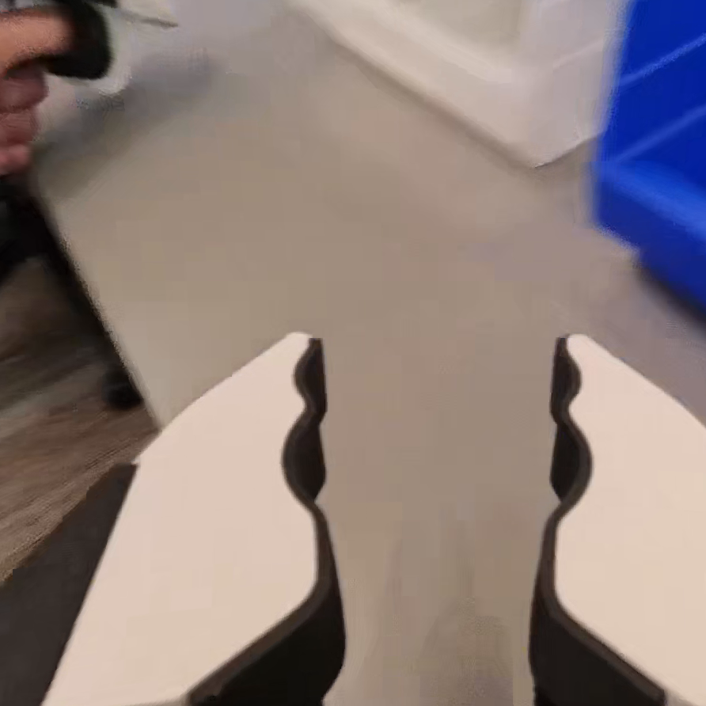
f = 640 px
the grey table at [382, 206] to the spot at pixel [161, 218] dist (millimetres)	111
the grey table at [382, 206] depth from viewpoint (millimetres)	306
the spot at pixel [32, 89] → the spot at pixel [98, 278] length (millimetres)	118
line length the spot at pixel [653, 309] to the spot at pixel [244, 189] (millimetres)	207
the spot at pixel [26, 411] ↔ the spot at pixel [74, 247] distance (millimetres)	1025
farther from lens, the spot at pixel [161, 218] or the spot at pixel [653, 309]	spot at pixel [161, 218]
